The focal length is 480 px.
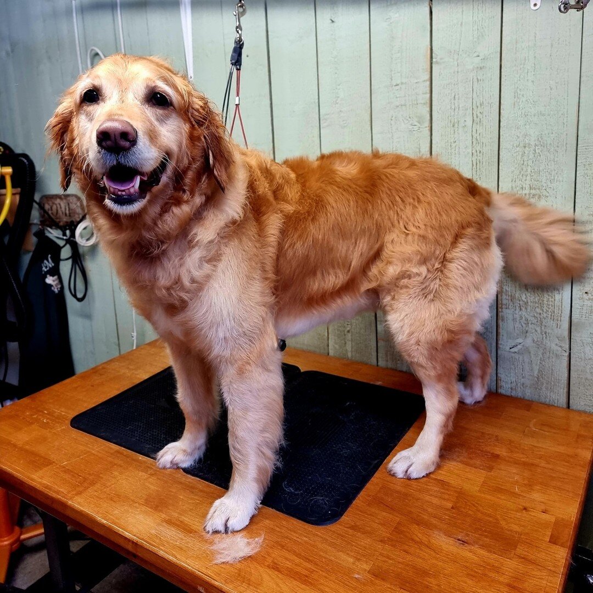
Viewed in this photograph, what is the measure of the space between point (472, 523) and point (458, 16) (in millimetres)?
1435

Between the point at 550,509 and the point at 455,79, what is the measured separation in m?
1.26

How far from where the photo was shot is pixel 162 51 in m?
2.08

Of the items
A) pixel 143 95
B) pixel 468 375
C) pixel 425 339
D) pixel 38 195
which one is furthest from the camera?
pixel 38 195

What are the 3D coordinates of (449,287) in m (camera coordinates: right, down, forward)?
(0.41, -0.02, 1.30)

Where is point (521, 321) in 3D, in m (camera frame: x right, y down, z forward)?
(0.75, 0.08, 1.59)

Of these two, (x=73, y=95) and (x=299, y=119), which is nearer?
(x=73, y=95)

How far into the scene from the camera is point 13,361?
2.48 m

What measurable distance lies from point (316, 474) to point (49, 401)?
3.50 ft

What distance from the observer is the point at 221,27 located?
190 cm

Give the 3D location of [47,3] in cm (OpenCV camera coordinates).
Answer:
(-122, -144, 234)

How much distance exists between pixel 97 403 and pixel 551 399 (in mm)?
1588

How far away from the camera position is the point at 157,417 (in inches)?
64.3

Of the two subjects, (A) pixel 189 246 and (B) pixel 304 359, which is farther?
(B) pixel 304 359

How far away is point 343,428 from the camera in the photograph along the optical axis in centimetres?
153

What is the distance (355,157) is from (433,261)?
391 mm

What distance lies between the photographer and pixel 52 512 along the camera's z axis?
128cm

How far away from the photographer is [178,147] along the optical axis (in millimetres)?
1044

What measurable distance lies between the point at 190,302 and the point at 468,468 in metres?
0.87

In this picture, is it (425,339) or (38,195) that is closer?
(425,339)

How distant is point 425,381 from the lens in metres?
1.34

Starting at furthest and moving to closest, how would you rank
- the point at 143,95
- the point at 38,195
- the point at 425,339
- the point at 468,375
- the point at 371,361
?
1. the point at 38,195
2. the point at 371,361
3. the point at 468,375
4. the point at 425,339
5. the point at 143,95

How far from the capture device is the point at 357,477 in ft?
4.22
